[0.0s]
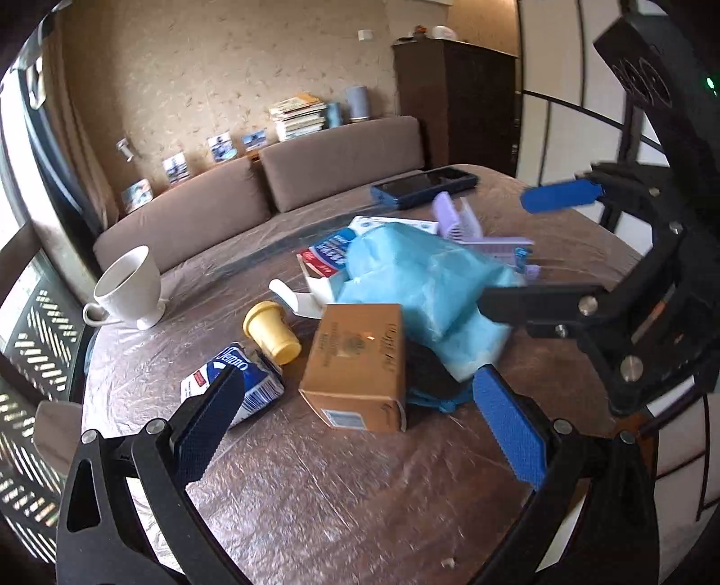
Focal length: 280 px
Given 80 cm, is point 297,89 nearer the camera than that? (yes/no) no
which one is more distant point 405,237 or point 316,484 point 405,237
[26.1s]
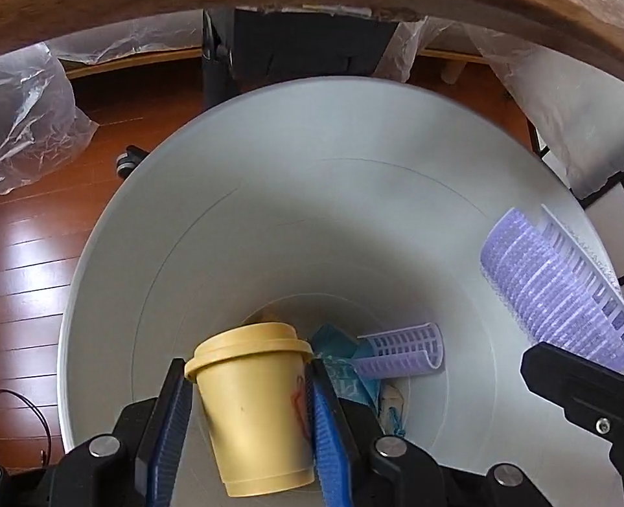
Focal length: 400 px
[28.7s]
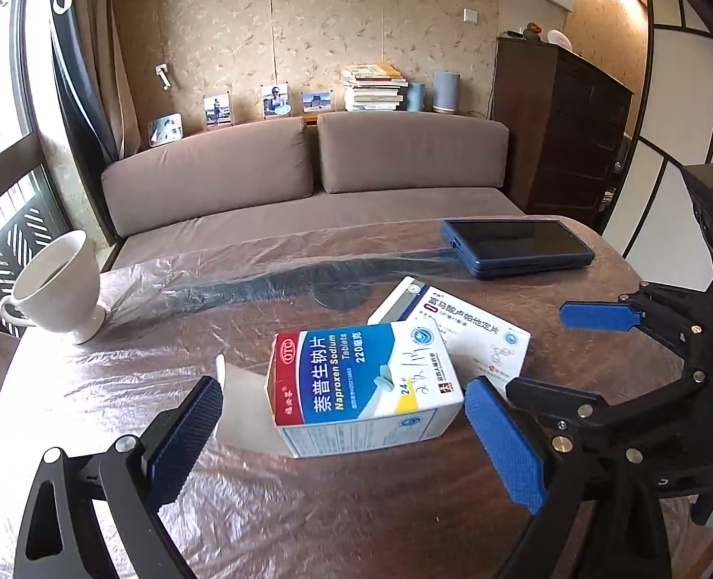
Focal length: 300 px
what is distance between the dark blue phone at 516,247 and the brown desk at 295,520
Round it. about 25 cm
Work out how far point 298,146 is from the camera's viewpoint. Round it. about 108 cm
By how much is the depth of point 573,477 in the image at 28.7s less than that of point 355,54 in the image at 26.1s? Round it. 13 cm
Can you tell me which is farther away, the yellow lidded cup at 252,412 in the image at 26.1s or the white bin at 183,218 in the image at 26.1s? the white bin
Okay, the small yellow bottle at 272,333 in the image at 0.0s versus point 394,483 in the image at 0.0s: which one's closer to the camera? point 394,483 in the image at 0.0s
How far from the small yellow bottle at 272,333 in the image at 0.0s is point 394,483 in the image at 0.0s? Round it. about 13 cm
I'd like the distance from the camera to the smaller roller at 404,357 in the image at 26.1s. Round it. about 32 cm
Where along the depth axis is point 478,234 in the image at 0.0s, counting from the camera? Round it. about 24 cm
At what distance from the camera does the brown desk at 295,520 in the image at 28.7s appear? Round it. about 11 cm
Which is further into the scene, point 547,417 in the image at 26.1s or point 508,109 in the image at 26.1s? point 508,109 in the image at 26.1s
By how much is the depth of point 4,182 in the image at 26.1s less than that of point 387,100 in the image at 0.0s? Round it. 109 cm
